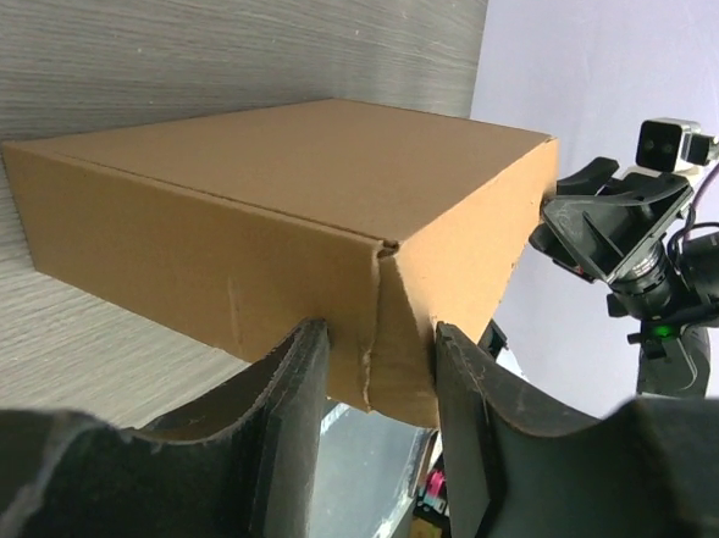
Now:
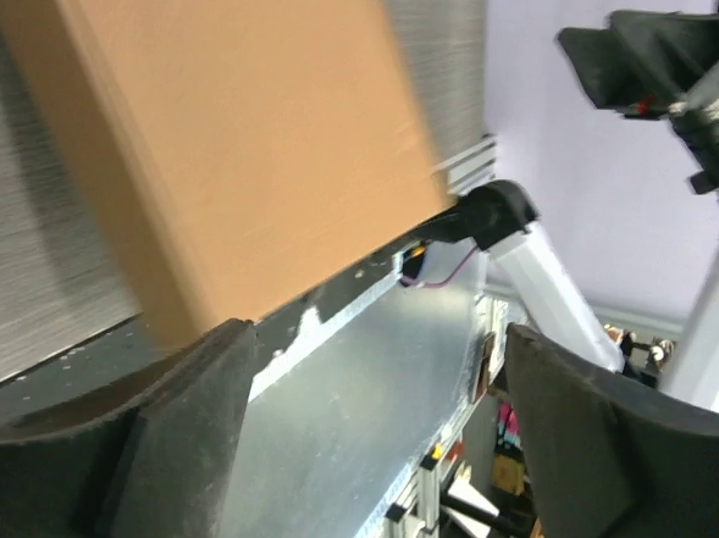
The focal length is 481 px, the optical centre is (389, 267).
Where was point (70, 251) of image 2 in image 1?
hidden
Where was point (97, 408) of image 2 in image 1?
on the gripper
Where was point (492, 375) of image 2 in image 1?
[431, 464]
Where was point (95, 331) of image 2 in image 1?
hidden
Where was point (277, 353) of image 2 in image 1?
hidden
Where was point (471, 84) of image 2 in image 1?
hidden
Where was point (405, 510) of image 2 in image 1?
out of view
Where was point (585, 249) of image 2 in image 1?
[534, 360]
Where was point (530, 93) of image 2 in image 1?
hidden
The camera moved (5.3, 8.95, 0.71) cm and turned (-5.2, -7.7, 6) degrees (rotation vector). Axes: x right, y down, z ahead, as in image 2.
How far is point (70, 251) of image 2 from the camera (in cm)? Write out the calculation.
Match in image 1: hidden, so can't triangulate
Estimated depth ≈ 27.5 cm
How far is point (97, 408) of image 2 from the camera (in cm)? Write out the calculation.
Match in image 1: it moves with the camera, so can't triangulate
Estimated depth ≈ 7.5 cm
